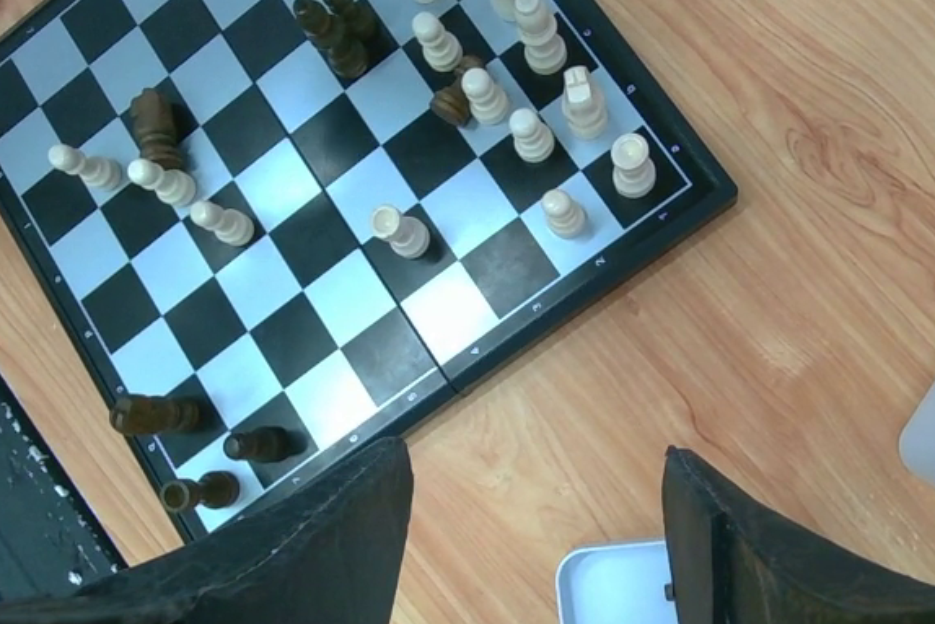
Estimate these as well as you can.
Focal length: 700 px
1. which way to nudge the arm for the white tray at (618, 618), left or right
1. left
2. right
2.
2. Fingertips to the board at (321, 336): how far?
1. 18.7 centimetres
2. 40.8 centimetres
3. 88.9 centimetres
1.
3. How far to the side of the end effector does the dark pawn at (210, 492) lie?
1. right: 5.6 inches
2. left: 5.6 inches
2.
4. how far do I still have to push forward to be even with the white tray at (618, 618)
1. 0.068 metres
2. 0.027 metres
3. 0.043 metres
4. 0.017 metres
2.
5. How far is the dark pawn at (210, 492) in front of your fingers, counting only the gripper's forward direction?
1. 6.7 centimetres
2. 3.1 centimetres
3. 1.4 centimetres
1.
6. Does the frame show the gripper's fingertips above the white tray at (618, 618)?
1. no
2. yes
2.
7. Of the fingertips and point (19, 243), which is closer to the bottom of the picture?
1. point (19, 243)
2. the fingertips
2.
